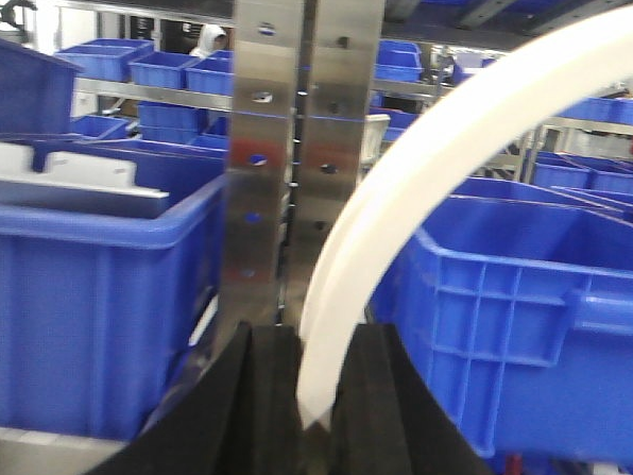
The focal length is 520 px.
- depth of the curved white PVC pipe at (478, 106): 3.5 in
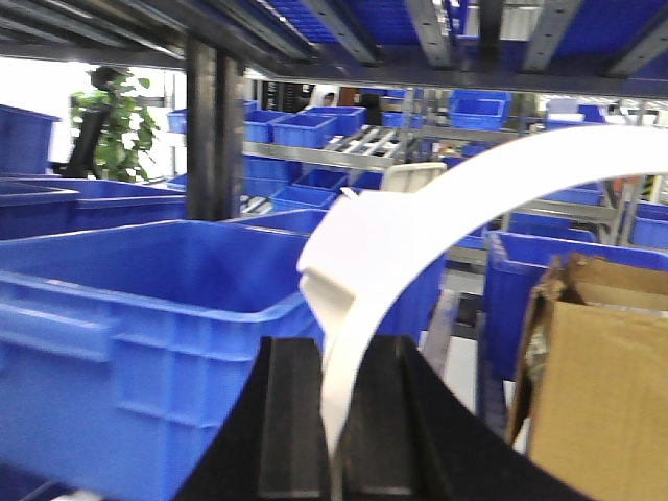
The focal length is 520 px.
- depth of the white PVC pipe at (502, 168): 3.8 in
